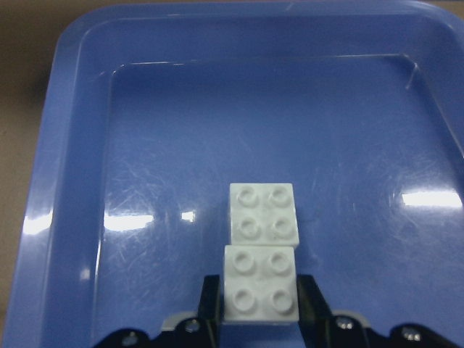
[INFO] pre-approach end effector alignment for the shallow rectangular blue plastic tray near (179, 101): Left 5 cm, up 10 cm.
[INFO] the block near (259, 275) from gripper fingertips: 2 cm.
